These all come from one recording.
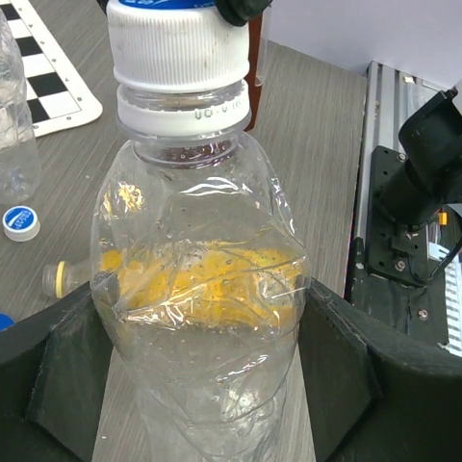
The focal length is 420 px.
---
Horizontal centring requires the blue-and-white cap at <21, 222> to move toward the right.
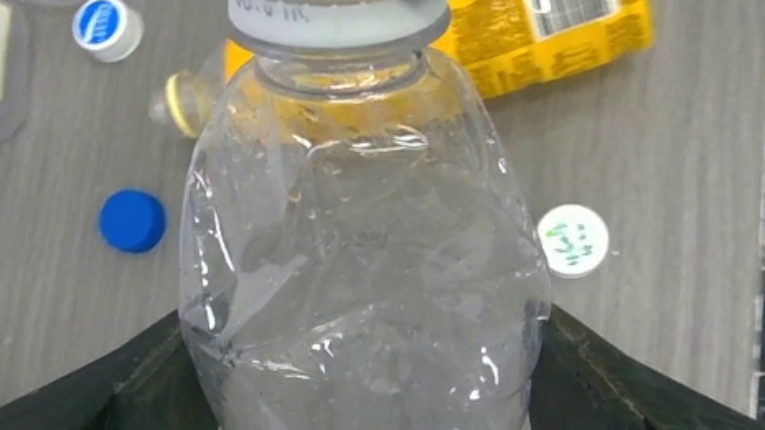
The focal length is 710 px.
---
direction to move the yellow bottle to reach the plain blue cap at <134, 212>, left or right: left
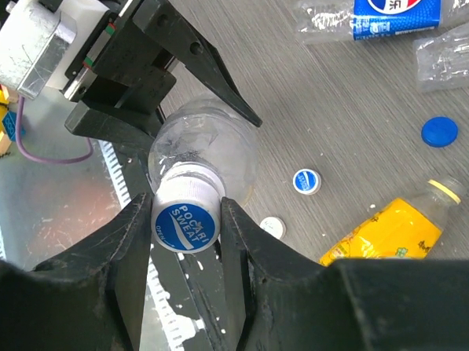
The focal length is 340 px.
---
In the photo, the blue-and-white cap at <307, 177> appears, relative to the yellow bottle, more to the left.
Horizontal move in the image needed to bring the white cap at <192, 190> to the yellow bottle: right.
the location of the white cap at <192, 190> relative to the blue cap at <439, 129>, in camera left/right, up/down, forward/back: 249 millimetres left, 46 millimetres down and 200 millimetres back
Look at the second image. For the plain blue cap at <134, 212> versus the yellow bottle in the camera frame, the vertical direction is down.
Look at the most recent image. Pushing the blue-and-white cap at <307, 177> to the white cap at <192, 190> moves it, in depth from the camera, closer
